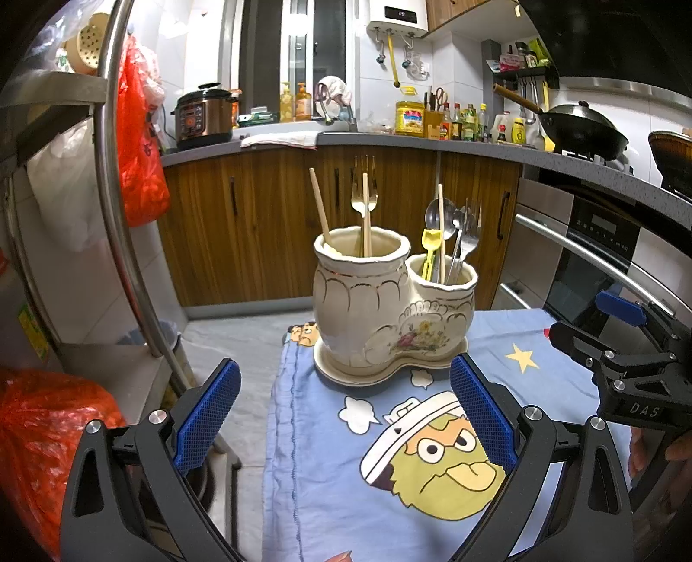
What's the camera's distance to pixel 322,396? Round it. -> 26 centimetres
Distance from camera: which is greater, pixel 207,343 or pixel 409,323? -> pixel 207,343
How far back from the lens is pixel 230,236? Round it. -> 101 centimetres
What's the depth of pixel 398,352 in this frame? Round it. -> 27 centimetres
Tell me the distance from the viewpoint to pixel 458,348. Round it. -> 29 centimetres
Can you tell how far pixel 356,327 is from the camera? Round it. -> 23 centimetres
